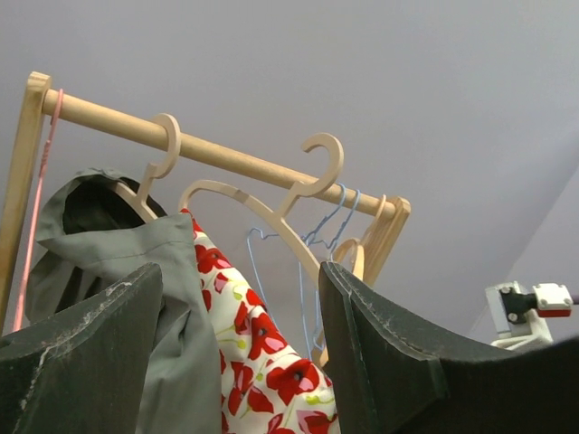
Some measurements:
What depth does the camera see the spot at column 254, row 250 at (centimeters)? Reply in plain English. The spot at column 254, row 250 appears at a camera distance of 82.1 centimeters.
closer one? the spot at column 333, row 307 / the spot at column 93, row 95
Reply in plain English. Between the spot at column 333, row 307 and the spot at column 93, row 95, the lens is nearest to the spot at column 333, row 307.
What is the direct line distance between the spot at column 288, row 259 and the spot at column 493, row 41 (centimeters)? Reply in plain English. A string stretched from the spot at column 288, row 259 to the spot at column 493, row 41 would measure 58.3 centimeters.
Who is nearer to the camera, the spot at column 288, row 259 or the spot at column 152, row 149? Reply in plain English. In this photo, of the spot at column 288, row 259 and the spot at column 152, row 149, the one closer to the camera is the spot at column 152, row 149.
